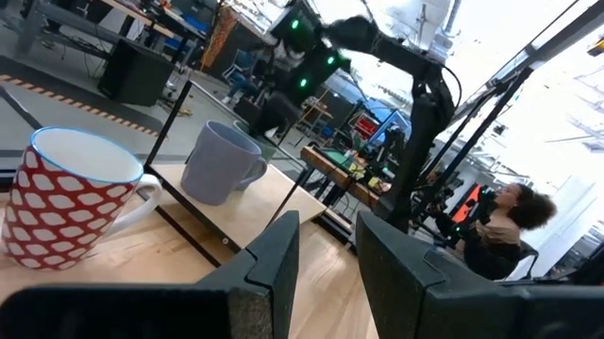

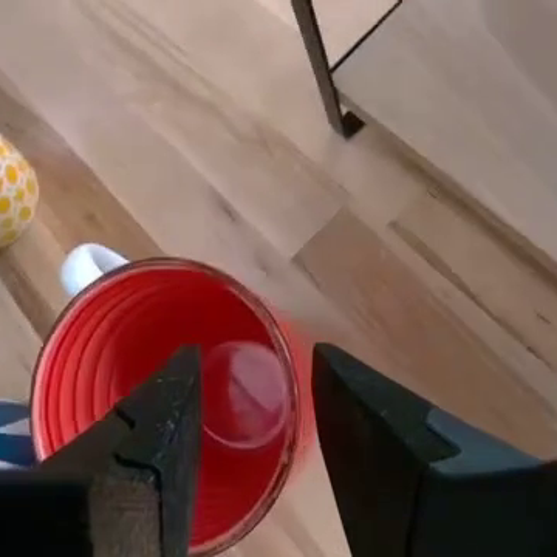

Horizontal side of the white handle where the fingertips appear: right
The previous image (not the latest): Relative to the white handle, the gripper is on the right.
